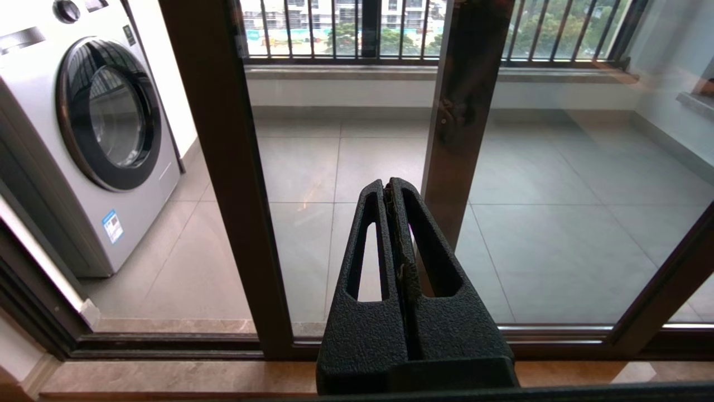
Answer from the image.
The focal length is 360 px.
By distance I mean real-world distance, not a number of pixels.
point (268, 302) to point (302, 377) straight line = 28.1 centimetres
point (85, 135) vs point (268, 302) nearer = point (268, 302)
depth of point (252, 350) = 100.1 centimetres
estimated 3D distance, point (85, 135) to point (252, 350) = 76.8 centimetres
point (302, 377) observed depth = 95.8 centimetres
